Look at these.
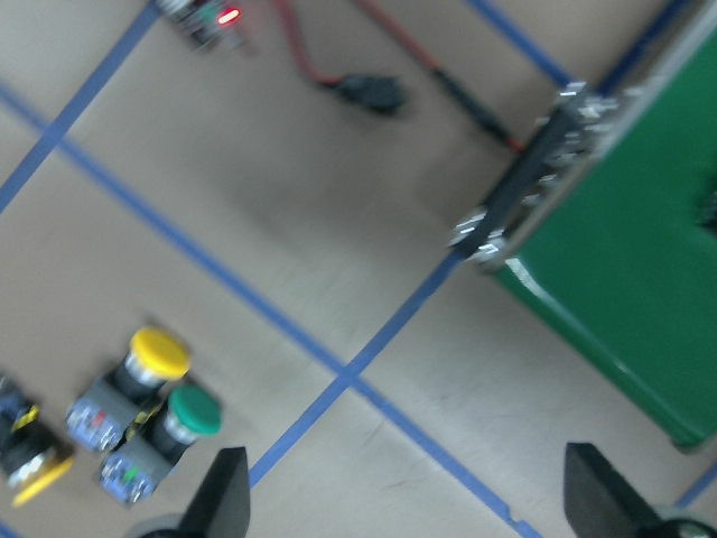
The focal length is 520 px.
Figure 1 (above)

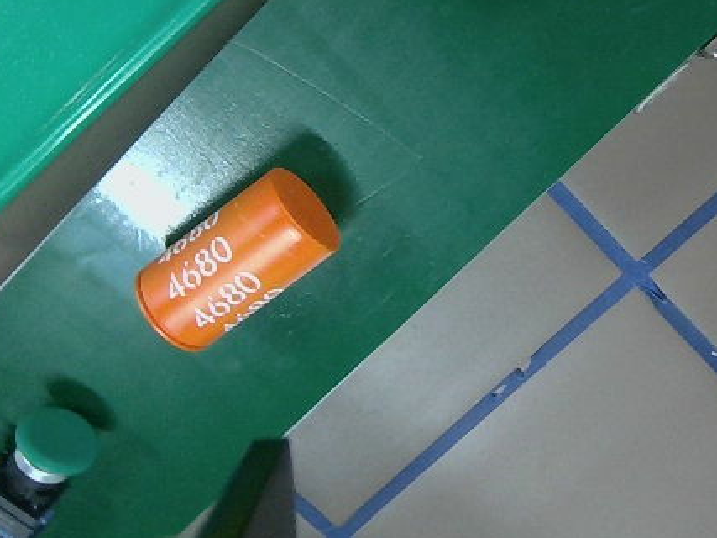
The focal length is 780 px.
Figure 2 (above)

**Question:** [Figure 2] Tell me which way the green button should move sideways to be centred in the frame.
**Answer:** right

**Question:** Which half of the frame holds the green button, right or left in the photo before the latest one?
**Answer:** left

